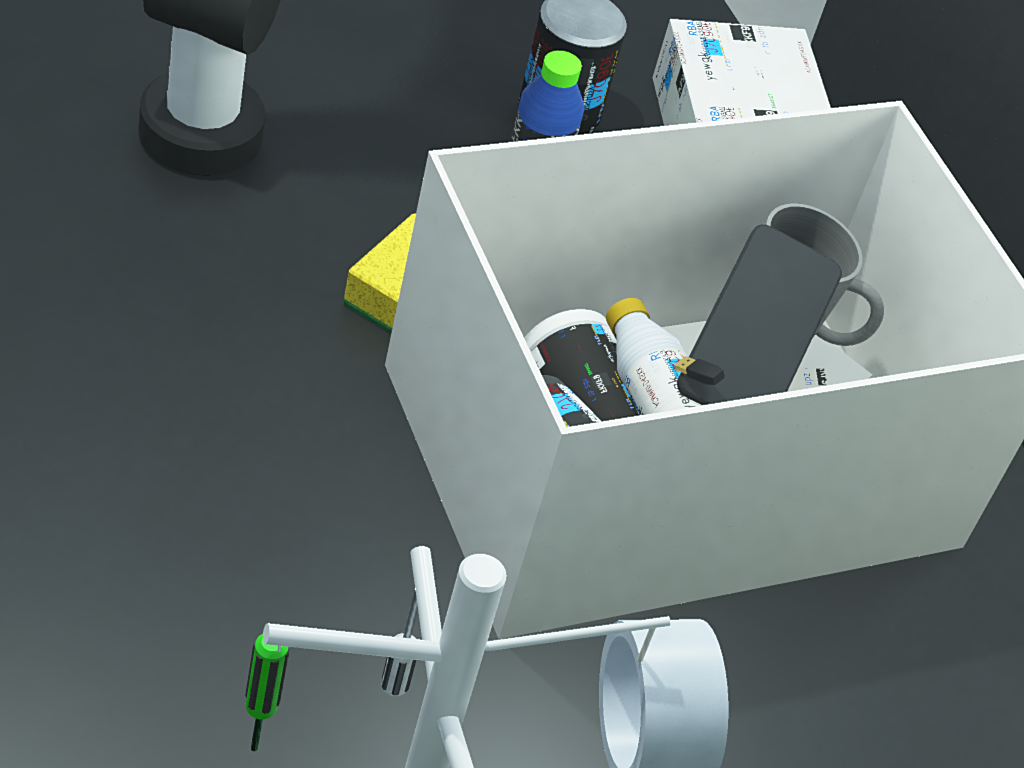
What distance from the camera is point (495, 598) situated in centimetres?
106.9

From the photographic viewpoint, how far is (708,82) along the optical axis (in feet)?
5.875

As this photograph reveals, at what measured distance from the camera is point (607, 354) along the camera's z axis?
152.7 cm

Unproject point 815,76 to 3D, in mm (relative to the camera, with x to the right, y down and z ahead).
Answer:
(266, -269, 1824)

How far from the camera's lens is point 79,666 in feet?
4.483

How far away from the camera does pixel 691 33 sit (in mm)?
1833

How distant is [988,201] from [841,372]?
0.614 meters

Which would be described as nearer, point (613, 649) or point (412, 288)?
point (613, 649)

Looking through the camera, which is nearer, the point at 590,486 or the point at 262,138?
the point at 590,486

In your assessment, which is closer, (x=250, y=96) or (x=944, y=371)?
(x=944, y=371)

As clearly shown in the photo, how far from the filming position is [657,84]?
6.149ft

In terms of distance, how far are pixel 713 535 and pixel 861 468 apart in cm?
11.2

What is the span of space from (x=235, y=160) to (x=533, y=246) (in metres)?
0.296

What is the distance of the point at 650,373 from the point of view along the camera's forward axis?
1467mm

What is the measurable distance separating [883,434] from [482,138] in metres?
0.529

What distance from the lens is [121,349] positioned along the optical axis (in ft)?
5.109

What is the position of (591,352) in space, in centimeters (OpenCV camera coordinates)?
(5.8, -2.3, 152.5)
